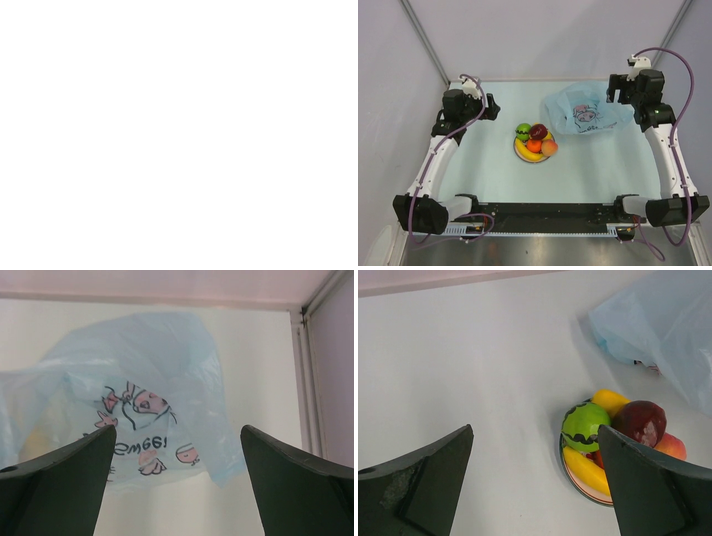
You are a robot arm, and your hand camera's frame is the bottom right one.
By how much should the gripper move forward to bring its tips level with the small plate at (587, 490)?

0.033 m

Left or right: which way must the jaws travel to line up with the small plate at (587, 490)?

right

